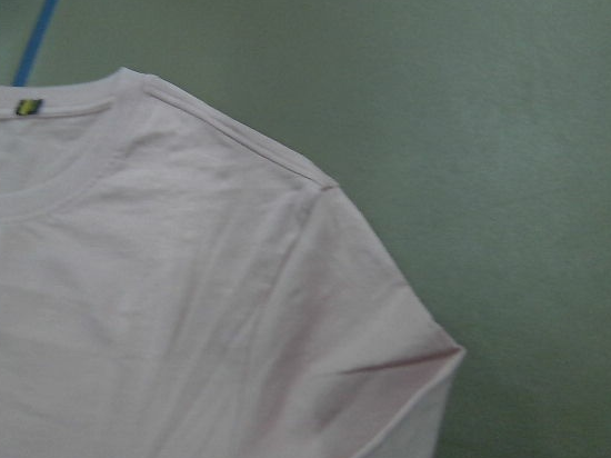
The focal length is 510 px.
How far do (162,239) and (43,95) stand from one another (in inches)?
5.30

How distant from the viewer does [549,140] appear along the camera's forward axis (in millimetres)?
263

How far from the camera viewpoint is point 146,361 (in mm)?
249

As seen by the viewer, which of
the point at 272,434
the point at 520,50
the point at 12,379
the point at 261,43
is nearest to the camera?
the point at 272,434

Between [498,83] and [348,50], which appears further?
[348,50]

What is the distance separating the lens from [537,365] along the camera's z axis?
0.746ft

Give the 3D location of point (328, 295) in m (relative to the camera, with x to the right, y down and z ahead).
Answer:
(0.011, 0.032, 0.250)

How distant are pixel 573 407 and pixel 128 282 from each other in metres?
0.22

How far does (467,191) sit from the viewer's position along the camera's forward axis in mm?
260

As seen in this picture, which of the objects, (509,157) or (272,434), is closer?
(272,434)

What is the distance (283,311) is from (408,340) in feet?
0.20

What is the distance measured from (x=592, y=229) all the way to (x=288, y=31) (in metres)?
0.20

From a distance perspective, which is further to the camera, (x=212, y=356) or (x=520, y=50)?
(x=520, y=50)

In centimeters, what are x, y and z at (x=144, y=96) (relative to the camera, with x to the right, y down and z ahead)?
(-9.7, -8.0, 30.8)

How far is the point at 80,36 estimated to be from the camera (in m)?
0.33

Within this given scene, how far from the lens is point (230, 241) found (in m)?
0.27

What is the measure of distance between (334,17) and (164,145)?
126mm

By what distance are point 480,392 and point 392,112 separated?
14.9cm

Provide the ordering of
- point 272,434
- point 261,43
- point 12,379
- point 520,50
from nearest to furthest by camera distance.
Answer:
point 272,434
point 12,379
point 520,50
point 261,43

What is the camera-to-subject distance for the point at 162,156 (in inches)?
11.49

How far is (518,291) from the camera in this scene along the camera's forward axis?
0.785ft

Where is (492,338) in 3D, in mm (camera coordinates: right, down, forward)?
(84, 49, 234)

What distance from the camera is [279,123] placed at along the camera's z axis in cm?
29.0
